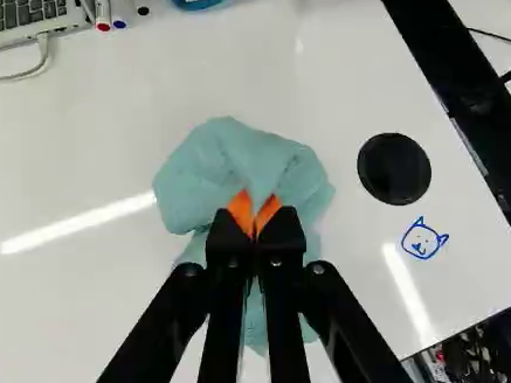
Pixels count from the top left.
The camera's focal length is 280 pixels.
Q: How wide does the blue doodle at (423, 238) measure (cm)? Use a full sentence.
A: The real width of the blue doodle at (423, 238) is roughly 4.2 cm.
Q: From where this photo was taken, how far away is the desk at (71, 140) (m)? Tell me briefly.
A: The desk at (71, 140) is at a depth of 0.351 m.
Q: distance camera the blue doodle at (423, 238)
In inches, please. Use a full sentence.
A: The blue doodle at (423, 238) is at a depth of 12.6 in.
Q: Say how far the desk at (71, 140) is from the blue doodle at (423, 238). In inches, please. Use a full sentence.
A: Measured in 3D, the distance from the desk at (71, 140) to the blue doodle at (423, 238) is 17.3 in.
